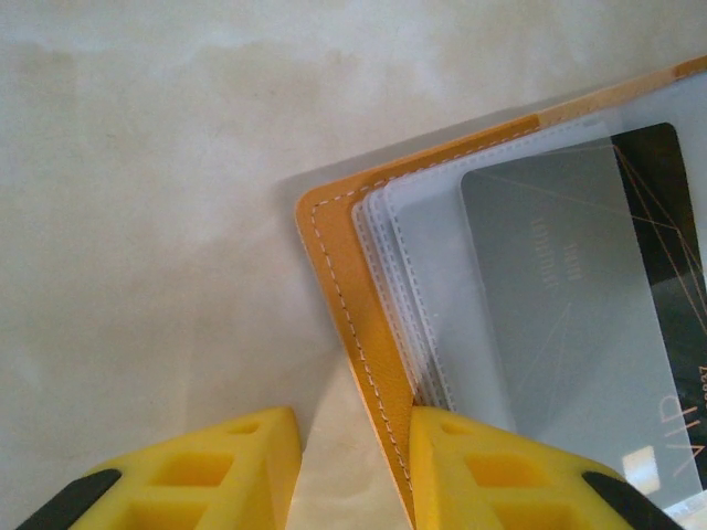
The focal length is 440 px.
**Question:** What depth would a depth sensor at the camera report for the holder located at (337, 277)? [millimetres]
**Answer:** 90

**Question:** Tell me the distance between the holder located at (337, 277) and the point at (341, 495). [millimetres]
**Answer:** 48

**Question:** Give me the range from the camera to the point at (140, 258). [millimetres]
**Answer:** 86

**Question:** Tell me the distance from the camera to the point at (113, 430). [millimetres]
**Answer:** 86

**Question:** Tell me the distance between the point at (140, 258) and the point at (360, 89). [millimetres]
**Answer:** 58

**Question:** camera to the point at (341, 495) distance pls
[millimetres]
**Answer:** 95

